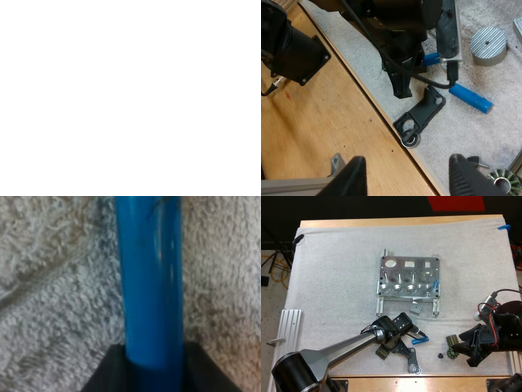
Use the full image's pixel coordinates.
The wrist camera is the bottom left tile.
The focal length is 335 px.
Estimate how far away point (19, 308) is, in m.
0.111
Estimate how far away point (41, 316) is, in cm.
11.2
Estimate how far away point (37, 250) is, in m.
0.104
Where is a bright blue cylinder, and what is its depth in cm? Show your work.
Location: (151, 282)
Opposite edges: (122, 289), (181, 288)
Span in pixels = sqrt((181 - 122)^2 + (289 - 288)^2) = 59 px
Real span: about 1.5 cm
Distance from the camera = focal length * real span / span in pixels = 335 * 1.5 / 59 = 8.5 cm
